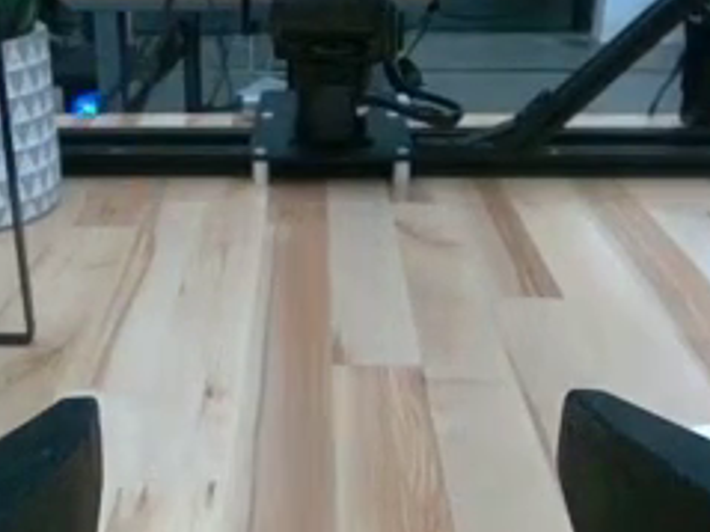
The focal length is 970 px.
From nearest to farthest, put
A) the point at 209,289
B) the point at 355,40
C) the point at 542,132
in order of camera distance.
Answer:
the point at 209,289 < the point at 355,40 < the point at 542,132

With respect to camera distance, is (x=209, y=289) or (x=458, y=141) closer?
(x=209, y=289)

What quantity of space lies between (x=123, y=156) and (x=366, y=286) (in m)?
0.27

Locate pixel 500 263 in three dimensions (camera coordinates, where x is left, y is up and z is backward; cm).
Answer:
(-8.6, 0.2, -60.2)

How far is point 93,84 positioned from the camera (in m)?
2.27

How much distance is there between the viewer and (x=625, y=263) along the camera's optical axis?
60.8 centimetres

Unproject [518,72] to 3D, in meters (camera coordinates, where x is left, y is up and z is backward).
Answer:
(-0.559, 0.676, -3.463)

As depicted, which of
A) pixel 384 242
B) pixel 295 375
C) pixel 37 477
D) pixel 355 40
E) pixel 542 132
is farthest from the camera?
pixel 542 132

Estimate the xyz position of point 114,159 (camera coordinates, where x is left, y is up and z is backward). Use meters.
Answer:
(0.190, 0.084, -0.741)

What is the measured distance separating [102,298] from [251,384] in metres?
0.13

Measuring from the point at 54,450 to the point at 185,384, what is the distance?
0.38 meters

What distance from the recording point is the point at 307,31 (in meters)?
0.70

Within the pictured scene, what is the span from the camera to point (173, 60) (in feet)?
7.91

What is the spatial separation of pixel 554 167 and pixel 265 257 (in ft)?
0.89

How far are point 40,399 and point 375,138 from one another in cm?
38.0

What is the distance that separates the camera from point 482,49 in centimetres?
373.1

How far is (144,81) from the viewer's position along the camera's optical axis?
230.5cm

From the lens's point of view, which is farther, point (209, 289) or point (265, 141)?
point (265, 141)

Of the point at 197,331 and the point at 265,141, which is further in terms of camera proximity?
the point at 265,141

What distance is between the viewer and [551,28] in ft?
12.91

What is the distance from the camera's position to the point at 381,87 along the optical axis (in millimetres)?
788

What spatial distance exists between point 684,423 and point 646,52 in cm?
39.6

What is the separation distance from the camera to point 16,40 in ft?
1.98
